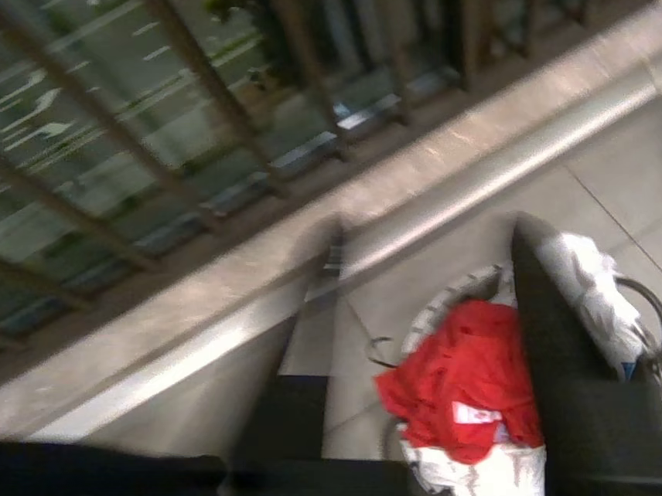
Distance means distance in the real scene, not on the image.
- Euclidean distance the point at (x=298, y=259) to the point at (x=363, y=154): 23 cm
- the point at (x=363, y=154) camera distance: 93 cm
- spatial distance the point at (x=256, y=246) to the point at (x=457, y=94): 47 cm
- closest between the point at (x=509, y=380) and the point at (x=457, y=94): the point at (x=509, y=380)
